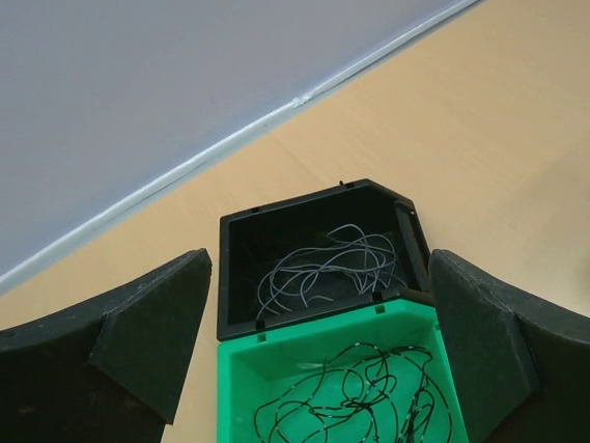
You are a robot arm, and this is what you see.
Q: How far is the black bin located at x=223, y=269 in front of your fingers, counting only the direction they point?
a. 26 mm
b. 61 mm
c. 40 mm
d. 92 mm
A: d.
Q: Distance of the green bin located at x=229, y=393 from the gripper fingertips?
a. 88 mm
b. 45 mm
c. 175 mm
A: c.
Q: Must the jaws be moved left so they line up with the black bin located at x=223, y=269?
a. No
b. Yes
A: b.
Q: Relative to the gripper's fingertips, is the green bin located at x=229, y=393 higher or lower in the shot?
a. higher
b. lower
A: b.
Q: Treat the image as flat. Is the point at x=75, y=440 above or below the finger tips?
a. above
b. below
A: b.
